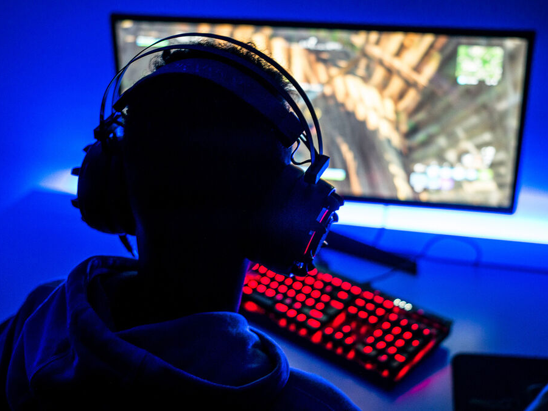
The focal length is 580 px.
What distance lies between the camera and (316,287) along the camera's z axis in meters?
1.10

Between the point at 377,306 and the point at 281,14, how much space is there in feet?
2.34

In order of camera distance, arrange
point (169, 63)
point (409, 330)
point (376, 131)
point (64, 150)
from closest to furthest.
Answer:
point (169, 63) < point (409, 330) < point (376, 131) < point (64, 150)

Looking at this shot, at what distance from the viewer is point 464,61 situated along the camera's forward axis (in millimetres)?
1153

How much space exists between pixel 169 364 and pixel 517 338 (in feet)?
2.29

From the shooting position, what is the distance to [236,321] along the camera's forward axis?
0.62 meters

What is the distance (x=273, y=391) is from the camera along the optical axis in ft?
1.93

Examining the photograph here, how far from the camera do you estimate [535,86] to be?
1.27m

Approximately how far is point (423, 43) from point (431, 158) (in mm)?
244

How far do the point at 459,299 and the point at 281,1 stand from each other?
76 centimetres

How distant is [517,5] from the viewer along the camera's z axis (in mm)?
1223

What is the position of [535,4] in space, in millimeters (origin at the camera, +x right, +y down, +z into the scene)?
(550, -423, 1214)

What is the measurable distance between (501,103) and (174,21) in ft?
2.27

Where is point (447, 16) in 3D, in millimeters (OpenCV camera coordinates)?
(380, -412, 1266)

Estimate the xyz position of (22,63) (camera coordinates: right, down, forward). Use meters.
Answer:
(-0.65, -0.37, 1.53)

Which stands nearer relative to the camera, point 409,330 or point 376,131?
point 409,330

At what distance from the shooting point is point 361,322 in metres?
1.01

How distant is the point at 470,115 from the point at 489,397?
0.57 meters

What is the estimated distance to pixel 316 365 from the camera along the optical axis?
0.94 m

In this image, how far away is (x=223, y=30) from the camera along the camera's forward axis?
1.21 metres

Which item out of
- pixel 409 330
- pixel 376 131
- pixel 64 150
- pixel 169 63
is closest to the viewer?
pixel 169 63

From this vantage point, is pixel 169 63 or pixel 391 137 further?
pixel 391 137
